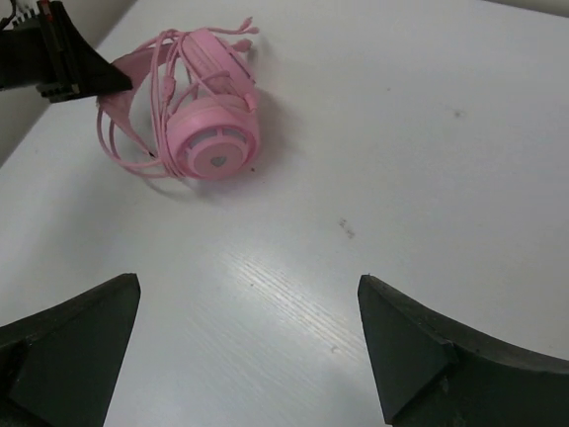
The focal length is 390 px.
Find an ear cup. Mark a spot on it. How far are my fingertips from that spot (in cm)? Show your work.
Where the fingertips would meet: pixel (246, 284), depth ≈ 14.9 cm
Ear cup: pixel (211, 140), depth ≈ 38.2 cm
Ahead = object depth − fingertip depth = 38.2 − 14.9 = 23.3 cm
Right of the fingertips ≈ -4.3 cm
Down from the fingertips ≈ -11.1 cm
Total distance = √(ahead² + right² + down²) = √(23.3² + (-4.3)² + (-11.1)²) = 26.2 cm
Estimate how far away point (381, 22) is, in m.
0.476
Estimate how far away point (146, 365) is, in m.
0.425
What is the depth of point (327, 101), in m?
0.463
